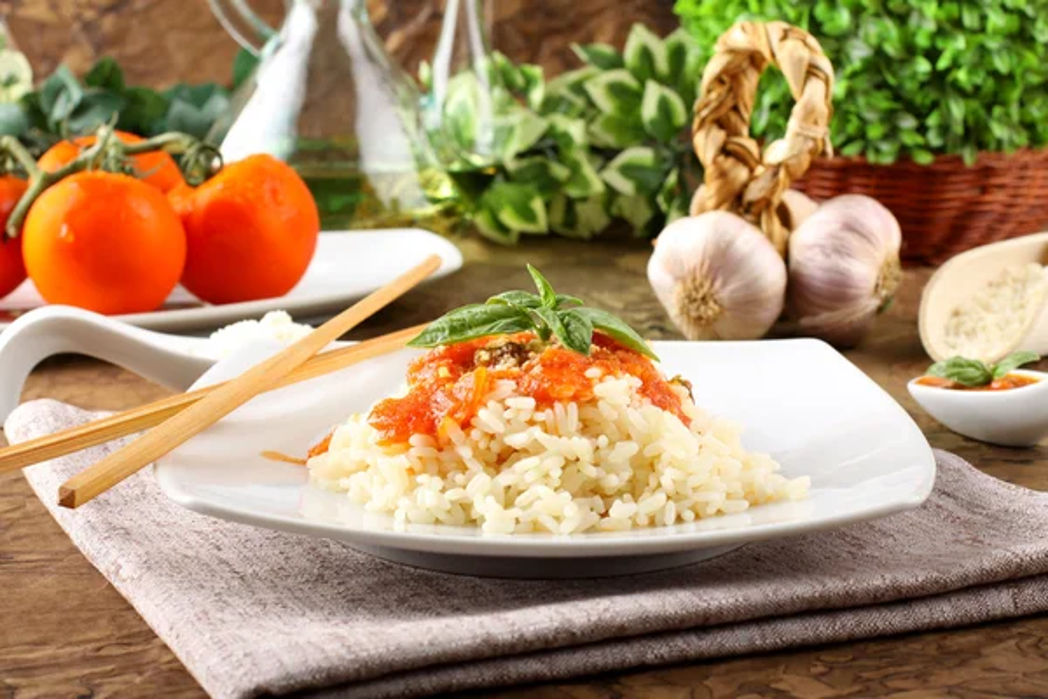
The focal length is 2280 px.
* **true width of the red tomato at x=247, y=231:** 65 millimeters.
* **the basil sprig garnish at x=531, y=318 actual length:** 72 millimeters.
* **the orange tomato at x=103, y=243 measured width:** 66 millimeters.
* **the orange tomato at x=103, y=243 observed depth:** 924 millimeters.
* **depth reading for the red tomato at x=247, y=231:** 964 millimeters.
